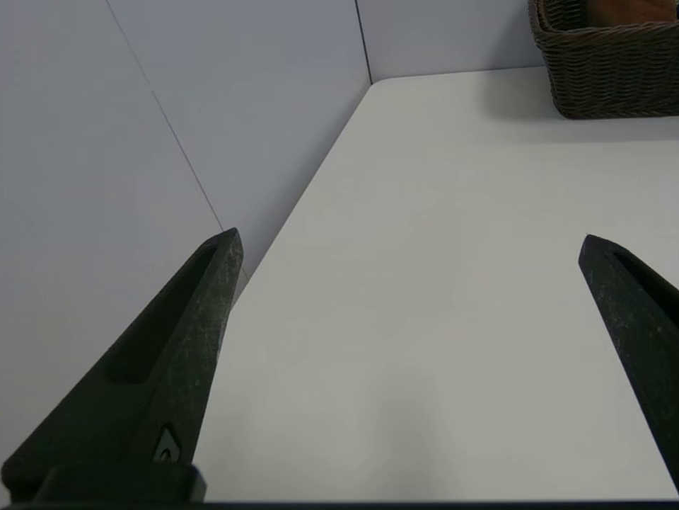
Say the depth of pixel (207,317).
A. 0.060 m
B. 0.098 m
B. 0.098 m
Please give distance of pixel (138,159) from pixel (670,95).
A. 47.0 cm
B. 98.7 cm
A. 47.0 cm
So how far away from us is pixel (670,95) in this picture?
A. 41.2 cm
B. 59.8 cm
A. 41.2 cm
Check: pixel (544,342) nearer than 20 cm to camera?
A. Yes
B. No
B. No
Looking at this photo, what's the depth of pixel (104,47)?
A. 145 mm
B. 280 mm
B. 280 mm
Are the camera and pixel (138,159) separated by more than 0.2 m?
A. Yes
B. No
A. Yes
